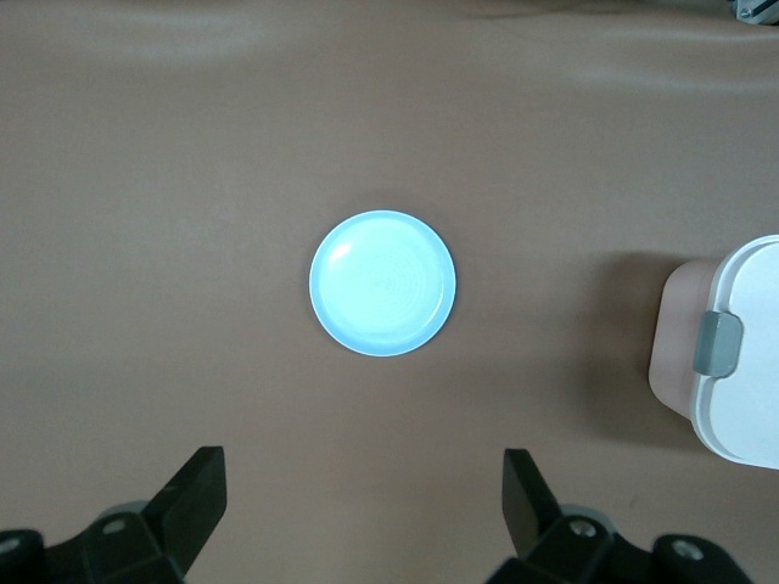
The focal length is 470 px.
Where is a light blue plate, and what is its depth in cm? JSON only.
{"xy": [382, 282], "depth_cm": 61.4}
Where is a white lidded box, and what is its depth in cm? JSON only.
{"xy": [743, 352], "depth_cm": 47.0}
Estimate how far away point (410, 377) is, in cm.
62.7
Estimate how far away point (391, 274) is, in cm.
61.4
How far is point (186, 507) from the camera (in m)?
0.123
